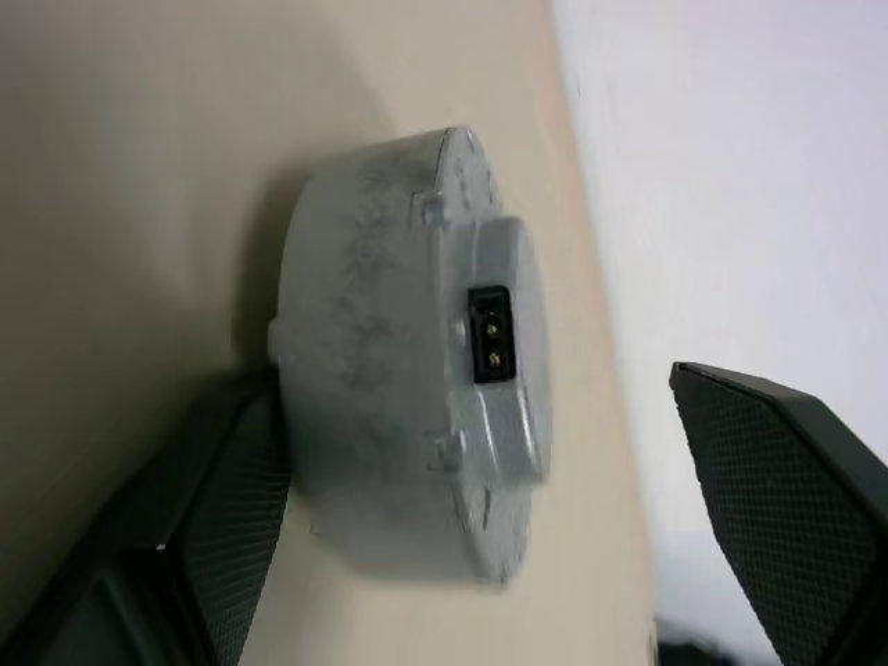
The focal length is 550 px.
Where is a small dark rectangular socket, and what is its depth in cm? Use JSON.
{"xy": [489, 333], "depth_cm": 8.1}
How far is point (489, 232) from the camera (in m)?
0.088
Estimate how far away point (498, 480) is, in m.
0.088
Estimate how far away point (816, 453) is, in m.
0.064
